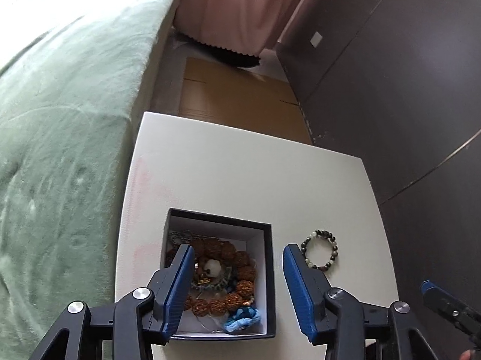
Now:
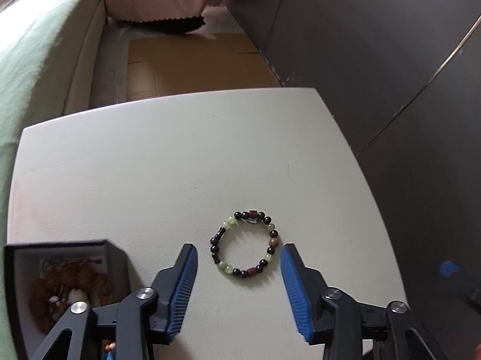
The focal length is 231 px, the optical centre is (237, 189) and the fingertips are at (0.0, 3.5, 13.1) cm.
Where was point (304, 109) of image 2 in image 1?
[354, 173]
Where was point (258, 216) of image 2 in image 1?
[327, 235]
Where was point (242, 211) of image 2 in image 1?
[320, 230]
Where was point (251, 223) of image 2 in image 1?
[322, 238]
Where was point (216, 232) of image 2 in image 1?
[303, 239]
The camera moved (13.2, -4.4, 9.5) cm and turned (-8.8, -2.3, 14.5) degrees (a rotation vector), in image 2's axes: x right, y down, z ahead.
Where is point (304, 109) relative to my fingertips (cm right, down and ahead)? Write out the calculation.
Same point in image 1: (354, 173)
Lens distortion: too large to triangulate
Depth ≈ 30.1 cm
Right of the camera ≈ 9.3 cm
Down from the camera ≈ -11.3 cm
Offset = (right, down, depth) − fingertips = (9.3, -11.3, 30.1) − (0.0, 3.5, 13.1) = (9.3, -14.8, 17.0) cm
Between the fingers? no
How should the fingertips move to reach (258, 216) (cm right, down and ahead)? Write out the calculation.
Same point in image 1: (327, 235)
Lens distortion: too large to triangulate
Depth ≈ 22.0 cm
Right of the camera = (x − centre x) × depth / focal length = (258 − 237) × 22.0 / 231 = 2.0 cm
Down from the camera = (y − centre y) × depth / focal length = (216 − 189) × 22.0 / 231 = 2.6 cm
Offset = (right, down, depth) − fingertips = (2.0, 2.6, 22.0) − (0.0, 3.5, 13.1) = (2.0, -0.9, 8.9) cm
Between the fingers? no
